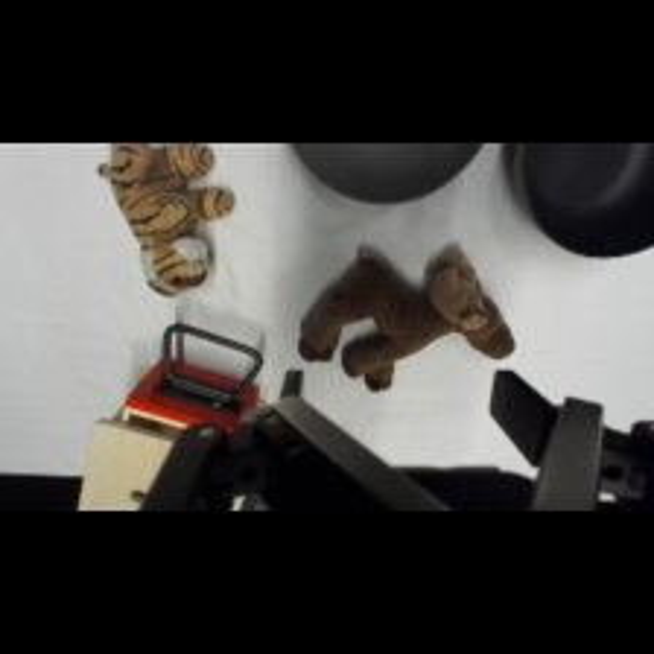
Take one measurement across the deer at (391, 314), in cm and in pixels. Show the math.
True size ≈ 19.1 cm
Edge pixels: (298, 339), (482, 290)
Size in the image = sqrt((482 - 298)^2 + (339 - 290)^2) = 190 px
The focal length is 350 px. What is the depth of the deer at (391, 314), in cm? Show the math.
Distance = focal length * true size / size in the image = 350 * 19.1 / 190 = 35.2 cm
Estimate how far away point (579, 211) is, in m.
0.355
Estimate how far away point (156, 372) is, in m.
0.379
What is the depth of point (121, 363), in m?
0.417
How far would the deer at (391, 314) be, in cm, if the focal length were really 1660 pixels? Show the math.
Distance = focal length * true size / size in the image = 1660 * 19.1 / 190 = 166.9 cm
